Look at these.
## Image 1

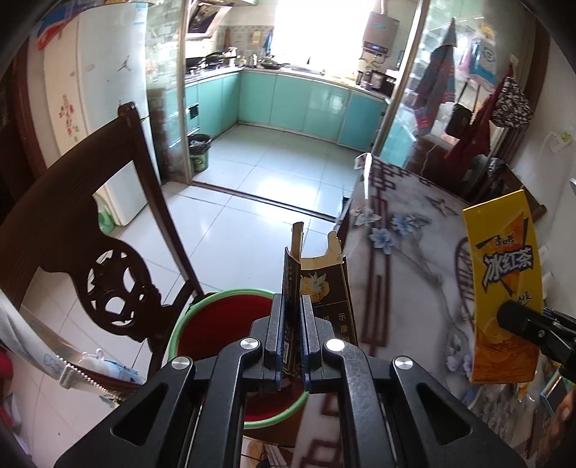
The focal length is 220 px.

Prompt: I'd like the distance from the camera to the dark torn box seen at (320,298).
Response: 13.3 centimetres

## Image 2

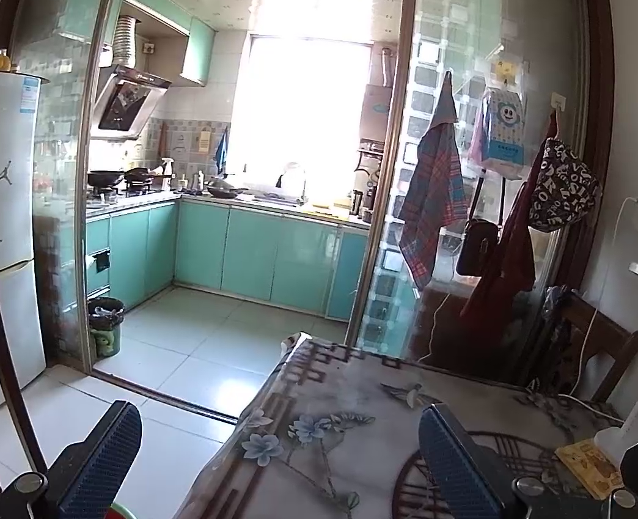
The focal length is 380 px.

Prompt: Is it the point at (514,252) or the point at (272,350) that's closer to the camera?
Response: The point at (514,252)

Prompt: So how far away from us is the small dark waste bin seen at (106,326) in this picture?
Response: 176.4 centimetres

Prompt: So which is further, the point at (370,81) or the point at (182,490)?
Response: The point at (370,81)

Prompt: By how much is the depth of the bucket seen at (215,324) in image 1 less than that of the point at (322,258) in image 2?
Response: 236.3 centimetres

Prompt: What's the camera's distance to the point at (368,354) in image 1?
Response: 26.3 centimetres

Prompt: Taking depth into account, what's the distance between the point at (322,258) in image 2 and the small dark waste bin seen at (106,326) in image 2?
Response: 157.3 centimetres

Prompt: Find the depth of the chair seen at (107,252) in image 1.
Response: 30.2 centimetres

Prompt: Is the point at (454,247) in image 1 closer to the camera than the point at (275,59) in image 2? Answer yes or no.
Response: Yes

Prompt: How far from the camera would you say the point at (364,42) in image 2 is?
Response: 283.7 centimetres

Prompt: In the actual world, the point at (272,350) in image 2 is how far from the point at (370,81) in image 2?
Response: 219.2 centimetres

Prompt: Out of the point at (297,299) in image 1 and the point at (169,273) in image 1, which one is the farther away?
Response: The point at (169,273) in image 1

